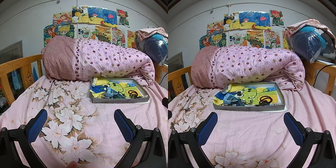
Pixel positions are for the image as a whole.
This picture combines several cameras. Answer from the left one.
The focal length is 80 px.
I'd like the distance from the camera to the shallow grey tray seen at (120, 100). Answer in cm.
about 34.8 cm
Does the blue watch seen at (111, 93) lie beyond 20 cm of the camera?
yep
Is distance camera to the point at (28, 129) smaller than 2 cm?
nope
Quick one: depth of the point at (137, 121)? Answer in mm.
about 244 mm
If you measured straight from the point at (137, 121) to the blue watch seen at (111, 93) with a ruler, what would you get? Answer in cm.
about 17.6 cm
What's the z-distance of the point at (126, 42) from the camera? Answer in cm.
about 111.0 cm
